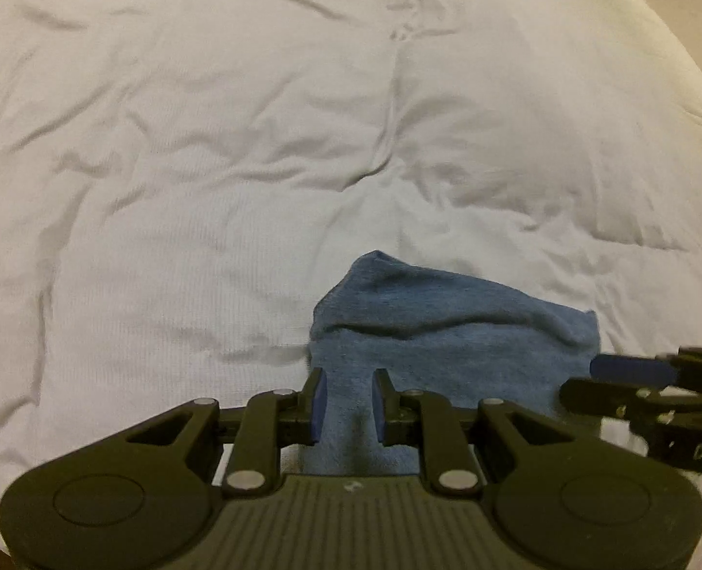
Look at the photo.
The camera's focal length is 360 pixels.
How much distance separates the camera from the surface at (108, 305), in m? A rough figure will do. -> Close to 0.23m.
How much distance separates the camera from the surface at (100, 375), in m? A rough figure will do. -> Close to 0.21m.
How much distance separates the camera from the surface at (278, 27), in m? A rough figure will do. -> Close to 0.36m.
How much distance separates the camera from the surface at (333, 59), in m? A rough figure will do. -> Close to 0.36m.
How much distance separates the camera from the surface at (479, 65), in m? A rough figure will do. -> Close to 0.36m.
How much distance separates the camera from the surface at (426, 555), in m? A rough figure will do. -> Close to 0.04m.
